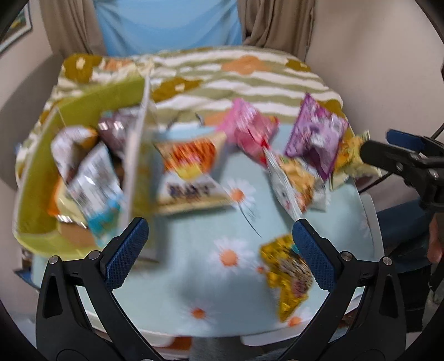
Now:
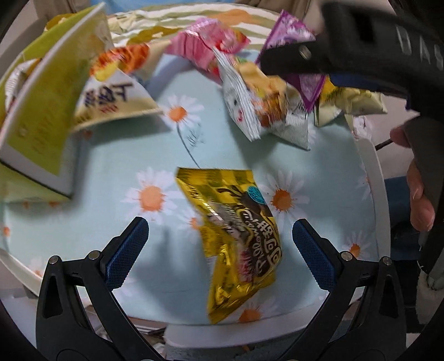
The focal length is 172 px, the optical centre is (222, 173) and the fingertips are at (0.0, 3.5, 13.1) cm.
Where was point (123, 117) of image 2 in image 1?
[204, 205]
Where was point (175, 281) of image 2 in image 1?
[250, 306]
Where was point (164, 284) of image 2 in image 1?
[243, 309]
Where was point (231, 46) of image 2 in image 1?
[270, 136]
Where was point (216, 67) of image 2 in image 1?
[263, 158]
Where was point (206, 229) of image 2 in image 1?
[271, 273]
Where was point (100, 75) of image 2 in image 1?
[183, 174]
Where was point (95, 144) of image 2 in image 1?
[172, 219]
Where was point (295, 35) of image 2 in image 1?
[318, 125]
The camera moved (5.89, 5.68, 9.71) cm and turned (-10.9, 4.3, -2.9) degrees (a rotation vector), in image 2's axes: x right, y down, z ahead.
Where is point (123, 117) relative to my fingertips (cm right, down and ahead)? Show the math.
Same point in image 1: (204, 205)
Lens distortion: too large to triangulate
Depth ≈ 14.7 cm
Right of the camera ≈ -10.2 cm
Down from the camera ≈ -5.8 cm
From the fingertips = (right, down, depth) − fingertips = (-10.2, -5.8, 14.7) − (0.0, 3.5, 13.1) = (-10.2, -9.3, 1.6) cm
If I closed now, would that point be between the fingertips? no
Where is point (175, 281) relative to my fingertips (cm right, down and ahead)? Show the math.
Same point in image 1: (250, 306)
Lens distortion: too large to triangulate
Depth ≈ 13.6 cm
Right of the camera ≈ -4.5 cm
Down from the camera ≈ 10.3 cm
From the fingertips = (right, down, depth) − fingertips = (-4.5, 10.3, 13.6) − (0.0, 3.5, 13.1) = (-4.5, 6.8, 0.5) cm
If I closed now, would that point be between the fingertips? no
